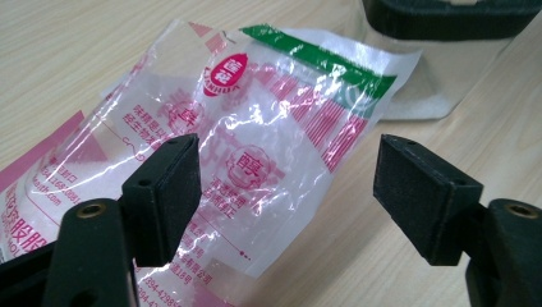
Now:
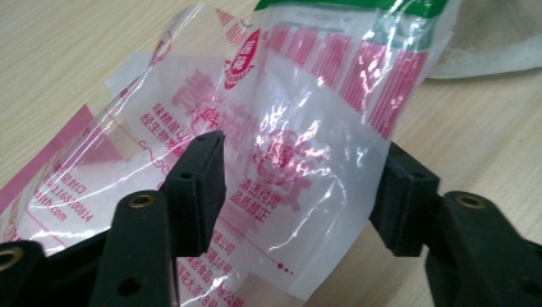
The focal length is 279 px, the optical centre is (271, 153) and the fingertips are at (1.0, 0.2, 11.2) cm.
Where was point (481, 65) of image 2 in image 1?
[398, 112]
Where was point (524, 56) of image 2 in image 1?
[426, 109]
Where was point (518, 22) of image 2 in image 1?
[426, 82]
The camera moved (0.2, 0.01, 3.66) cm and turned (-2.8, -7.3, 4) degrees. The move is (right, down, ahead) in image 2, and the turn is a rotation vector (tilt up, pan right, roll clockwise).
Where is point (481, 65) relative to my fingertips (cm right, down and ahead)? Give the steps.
Match in image 1: (398, 112)
Lens distortion: small
Corrected for the turn = (398, 112) rotated by (2.8, 7.3, -4) degrees = (441, 84)
Parallax in x = 441 - 481 = -40 px
Pixels from centre = 441 - 271 = 170 px
Depth = (focal length * move right - pixels from centre * move ahead) / parallax = (279 * 0.2 - 170 * 3.66) / (-40) = (55.8 - 622.2) / (-40) = -566.4 / (-40) = 14.2 cm
Right of the camera: about 10.9 cm
Down from the camera: about -4.5 cm
From the fingertips = (right, down, depth) - fingertips = (10.9, -4.5, 14.2) - (1.0, 0.2, 11.2) = (9.9, -4.7, 3.0) cm
Would the fingertips close on that exact spot? no
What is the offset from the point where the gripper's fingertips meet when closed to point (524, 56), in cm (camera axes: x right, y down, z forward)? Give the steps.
Match in image 1: (426, 109)
Lens distortion: small
Corrected for the turn = (426, 109) rotated by (2.8, 7.3, -4) degrees = (474, 77)
Parallax in x = 474 - 524 = -50 px
Pixels from centre = 474 - 271 = 203 px
Depth = (focal length * move right - pixels from centre * move ahead) / parallax = (279 * 0.2 - 203 * 3.66) / (-50) = (55.8 - 742.98) / (-50) = -687.18 / (-50) = 13.7 cm
Right of the camera: about 12.6 cm
Down from the camera: about -4.8 cm
From the fingertips = (right, down, depth) - fingertips = (12.6, -4.8, 13.7) - (1.0, 0.2, 11.2) = (11.6, -5.0, 2.5) cm
Would the fingertips close on that exact spot? no
